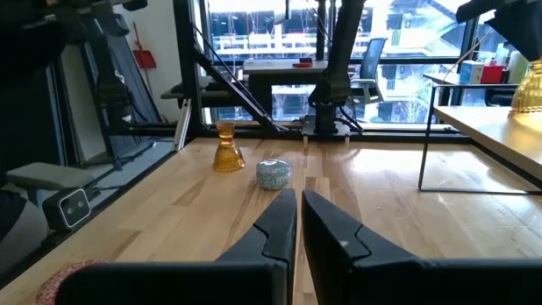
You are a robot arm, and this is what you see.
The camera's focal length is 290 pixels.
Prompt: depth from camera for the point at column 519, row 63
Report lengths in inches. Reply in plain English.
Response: The distance between the lens and the point at column 519, row 63 is 80.7in.

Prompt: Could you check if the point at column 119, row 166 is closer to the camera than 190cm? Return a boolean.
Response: False

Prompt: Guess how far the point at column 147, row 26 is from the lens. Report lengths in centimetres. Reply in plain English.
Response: In this image, the depth of the point at column 147, row 26 is roughly 345.4cm.

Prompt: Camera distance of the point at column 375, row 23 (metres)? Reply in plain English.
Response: Seen from the camera, the point at column 375, row 23 lies at a depth of 3.355m.

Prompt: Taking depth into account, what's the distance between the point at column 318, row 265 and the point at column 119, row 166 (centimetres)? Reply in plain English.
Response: The point at column 318, row 265 and the point at column 119, row 166 are 372.5cm apart.

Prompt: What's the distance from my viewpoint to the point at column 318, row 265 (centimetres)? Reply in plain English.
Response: The range from the camera to the point at column 318, row 265 is 8.1cm.

